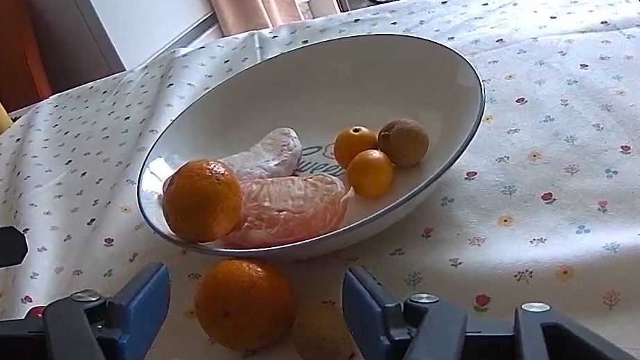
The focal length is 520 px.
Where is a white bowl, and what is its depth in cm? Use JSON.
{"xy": [321, 88], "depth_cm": 35.7}
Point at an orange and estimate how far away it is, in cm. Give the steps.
Pixel: (244, 300)
Edges: (194, 304), (296, 304)
Size in the image = 296 − 194 = 102 px
True size ≈ 4.3 cm
Distance from the camera = focal length × true size ÷ size in the image = 520 × 4.3 ÷ 102 = 21.9 cm
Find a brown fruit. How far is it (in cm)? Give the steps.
Pixel: (402, 138)
Edges: (388, 122), (421, 160)
Size in the image = √((421 − 388)² + (160 − 122)²) = 50 px
True size ≈ 2.7 cm
Distance from the camera = focal length × true size ÷ size in the image = 520 × 2.7 ÷ 50 = 28.1 cm
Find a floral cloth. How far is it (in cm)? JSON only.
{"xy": [613, 188], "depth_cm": 20.4}
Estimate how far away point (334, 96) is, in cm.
35.0
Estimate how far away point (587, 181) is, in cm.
21.6
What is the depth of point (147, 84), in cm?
56.7
